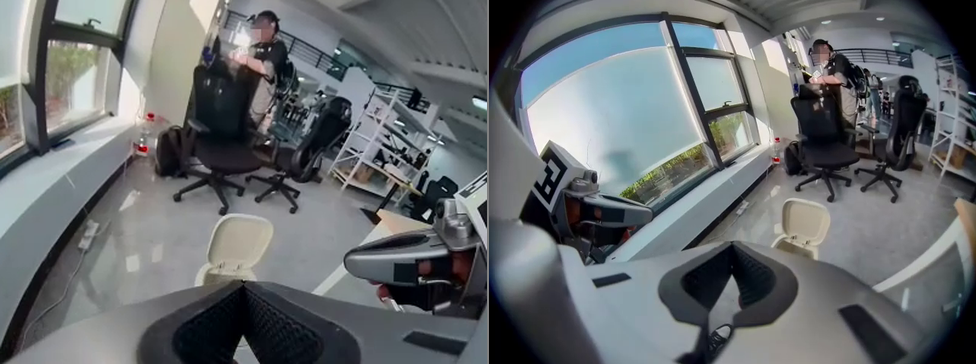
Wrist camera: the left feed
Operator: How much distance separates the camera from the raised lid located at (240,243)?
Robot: 58.5 cm
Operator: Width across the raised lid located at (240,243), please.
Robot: 19.0 cm
